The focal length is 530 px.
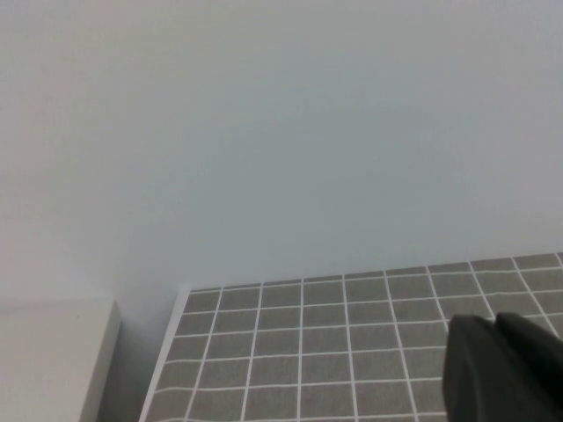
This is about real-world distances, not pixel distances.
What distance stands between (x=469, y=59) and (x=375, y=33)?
0.097 metres

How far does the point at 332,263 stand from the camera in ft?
2.137

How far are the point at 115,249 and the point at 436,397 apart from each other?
0.398 m

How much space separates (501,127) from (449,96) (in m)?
0.069

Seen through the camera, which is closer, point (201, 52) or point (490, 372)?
point (490, 372)

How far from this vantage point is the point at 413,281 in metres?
0.644

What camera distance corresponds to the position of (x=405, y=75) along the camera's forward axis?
1.745ft

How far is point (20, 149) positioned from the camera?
1.903ft

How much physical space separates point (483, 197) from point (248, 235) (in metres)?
0.272

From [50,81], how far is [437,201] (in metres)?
0.433

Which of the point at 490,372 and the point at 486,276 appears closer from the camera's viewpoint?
the point at 490,372

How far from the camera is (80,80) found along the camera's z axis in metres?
0.543

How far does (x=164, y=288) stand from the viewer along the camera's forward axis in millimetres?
677

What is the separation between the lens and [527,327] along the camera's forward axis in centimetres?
10.2

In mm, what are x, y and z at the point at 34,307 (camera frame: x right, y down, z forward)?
(-315, 116, 695)

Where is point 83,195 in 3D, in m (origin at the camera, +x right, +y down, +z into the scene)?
(-0.223, -0.025, 0.611)

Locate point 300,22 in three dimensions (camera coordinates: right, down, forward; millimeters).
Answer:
(21, -187, 511)

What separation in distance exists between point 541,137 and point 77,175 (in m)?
0.504

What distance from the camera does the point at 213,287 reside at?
675mm

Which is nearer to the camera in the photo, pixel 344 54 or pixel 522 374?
pixel 522 374

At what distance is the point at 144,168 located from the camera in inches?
23.29
